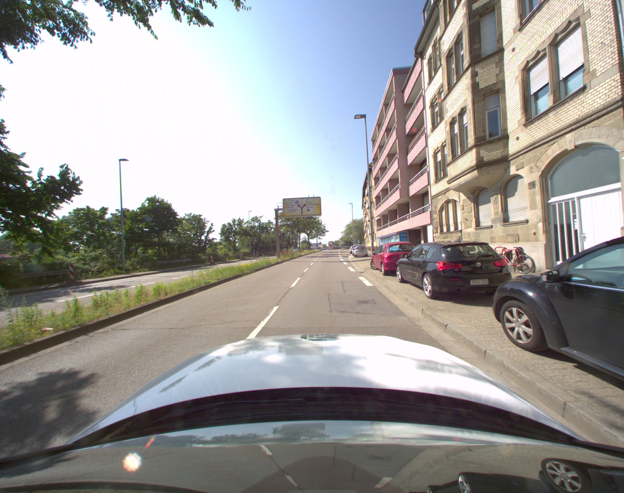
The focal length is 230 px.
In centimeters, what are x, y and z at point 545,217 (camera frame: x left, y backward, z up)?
(-775, -790, 93)

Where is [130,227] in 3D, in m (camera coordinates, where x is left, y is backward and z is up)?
(20.38, -25.61, 1.92)

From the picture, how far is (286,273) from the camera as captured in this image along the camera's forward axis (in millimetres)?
14179

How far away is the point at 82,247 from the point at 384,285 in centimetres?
2931

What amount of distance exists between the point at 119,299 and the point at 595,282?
9.58 meters

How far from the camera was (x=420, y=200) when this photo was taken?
21.2 metres

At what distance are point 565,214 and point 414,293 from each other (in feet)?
18.4

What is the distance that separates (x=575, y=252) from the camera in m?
2.45

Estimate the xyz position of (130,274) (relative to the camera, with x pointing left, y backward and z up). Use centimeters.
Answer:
(1559, -1960, -241)

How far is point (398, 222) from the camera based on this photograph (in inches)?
1002

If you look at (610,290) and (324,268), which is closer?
(610,290)

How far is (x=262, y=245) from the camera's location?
71.3m

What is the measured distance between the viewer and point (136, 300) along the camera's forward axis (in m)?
6.46

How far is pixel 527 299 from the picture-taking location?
279 cm

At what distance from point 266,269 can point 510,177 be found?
1487cm

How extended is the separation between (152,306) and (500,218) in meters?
13.1

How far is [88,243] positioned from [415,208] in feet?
104

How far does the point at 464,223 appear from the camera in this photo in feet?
41.3

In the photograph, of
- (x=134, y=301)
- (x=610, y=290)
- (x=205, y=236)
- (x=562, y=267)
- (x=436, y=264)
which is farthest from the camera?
(x=205, y=236)

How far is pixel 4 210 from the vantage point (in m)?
13.3

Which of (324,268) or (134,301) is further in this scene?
(324,268)

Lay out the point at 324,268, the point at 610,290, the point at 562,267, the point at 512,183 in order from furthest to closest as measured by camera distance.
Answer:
1. the point at 324,268
2. the point at 512,183
3. the point at 562,267
4. the point at 610,290

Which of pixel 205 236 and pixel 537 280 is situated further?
pixel 205 236
